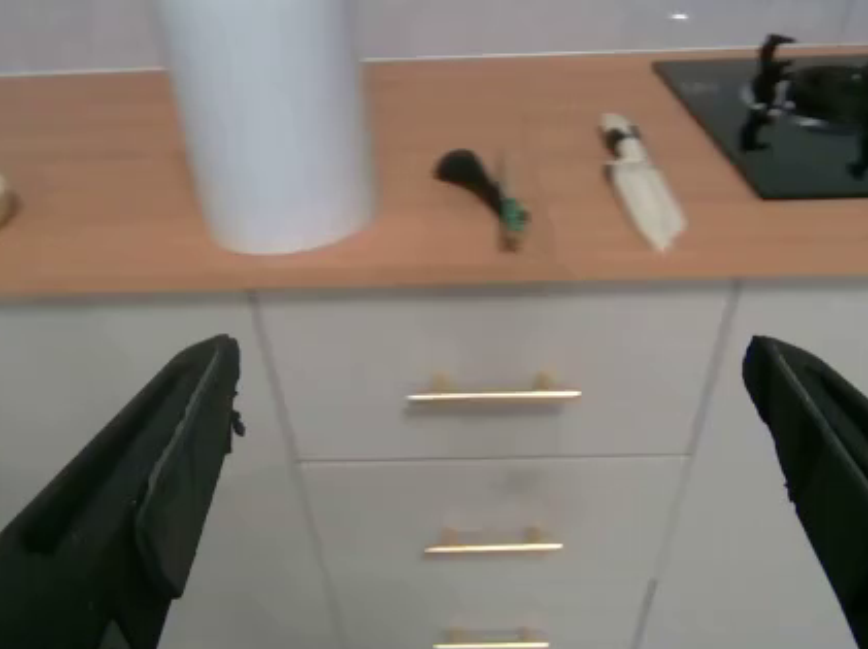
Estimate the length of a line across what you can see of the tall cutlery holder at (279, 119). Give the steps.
Real span ≈ 12.6 cm
Edges: (184, 132), (362, 108)
Span in pixels = sqrt((362 - 184)^2 + (132 - 108)^2) = 180 px
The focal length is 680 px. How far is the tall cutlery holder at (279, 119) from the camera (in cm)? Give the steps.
Depth = focal length * real span / span in pixels = 680 * 12.6 / 180 = 47.6 cm
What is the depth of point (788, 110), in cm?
70.9
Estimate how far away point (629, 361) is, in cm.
57.6
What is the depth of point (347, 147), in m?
0.500
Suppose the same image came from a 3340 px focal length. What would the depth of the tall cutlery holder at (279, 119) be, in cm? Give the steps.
Depth = focal length * real span / span in pixels = 3340 * 12.6 / 180 = 233.8 cm
